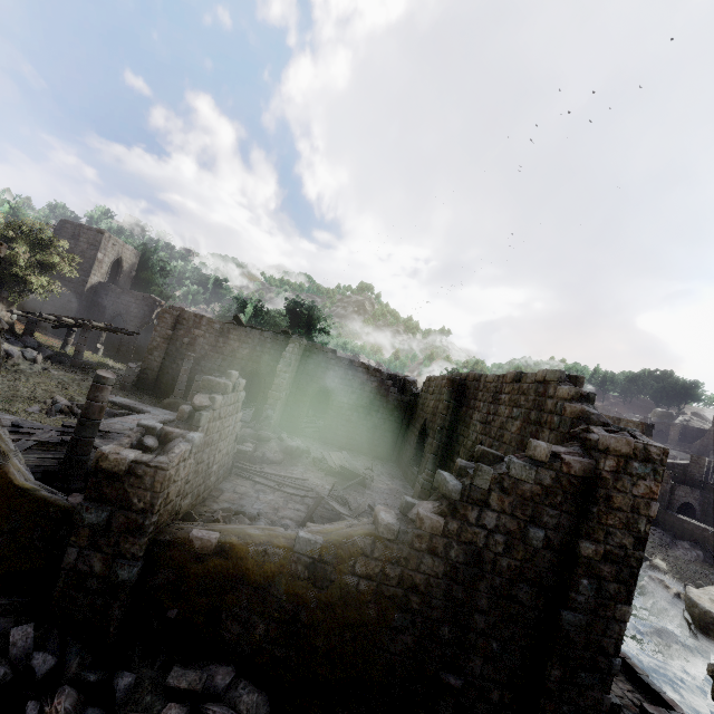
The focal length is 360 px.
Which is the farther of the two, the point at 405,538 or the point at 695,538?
the point at 695,538

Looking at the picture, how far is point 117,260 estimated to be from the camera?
35562 mm

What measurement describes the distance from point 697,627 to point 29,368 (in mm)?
41574

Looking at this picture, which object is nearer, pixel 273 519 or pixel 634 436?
pixel 634 436

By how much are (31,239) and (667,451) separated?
3558 centimetres

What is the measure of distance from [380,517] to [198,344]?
2326 cm

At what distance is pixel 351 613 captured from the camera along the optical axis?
727 centimetres

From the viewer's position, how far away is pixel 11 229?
24.7 meters

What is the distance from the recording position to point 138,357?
3575 centimetres

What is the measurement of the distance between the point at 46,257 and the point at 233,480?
82.8ft

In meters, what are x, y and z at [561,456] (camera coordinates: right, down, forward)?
(4.39, 2.14, 7.66)

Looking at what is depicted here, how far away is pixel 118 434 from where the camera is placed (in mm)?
13938

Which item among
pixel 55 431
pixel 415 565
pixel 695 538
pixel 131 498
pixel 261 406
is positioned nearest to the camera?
pixel 131 498

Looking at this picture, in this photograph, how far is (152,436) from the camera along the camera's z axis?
25.4 ft

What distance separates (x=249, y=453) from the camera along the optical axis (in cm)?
1628

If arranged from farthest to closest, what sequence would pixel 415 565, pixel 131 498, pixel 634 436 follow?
pixel 634 436
pixel 415 565
pixel 131 498

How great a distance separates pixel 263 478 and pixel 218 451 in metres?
3.94

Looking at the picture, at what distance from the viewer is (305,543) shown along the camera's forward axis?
733cm

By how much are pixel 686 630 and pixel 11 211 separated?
78.5 meters

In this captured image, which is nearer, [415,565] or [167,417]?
[415,565]

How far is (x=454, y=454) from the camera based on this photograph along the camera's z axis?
16.0 metres

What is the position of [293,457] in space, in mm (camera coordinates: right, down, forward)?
(-3388, 5426, 19188)

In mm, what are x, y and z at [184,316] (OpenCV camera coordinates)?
(-12893, -3046, 26703)
